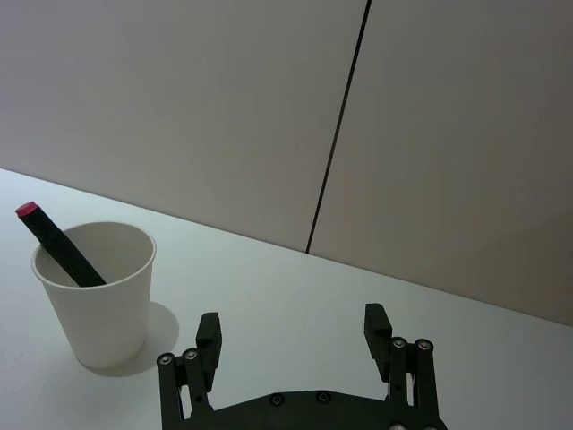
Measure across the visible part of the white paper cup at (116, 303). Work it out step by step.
Real size ≈ 12.8 cm
Opposite edges: (78, 226), (139, 348)
Size in pixels = √((139 − 78)² + (348 − 226)²) = 136 px
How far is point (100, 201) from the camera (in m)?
0.534
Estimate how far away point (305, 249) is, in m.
0.511
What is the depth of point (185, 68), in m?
0.419
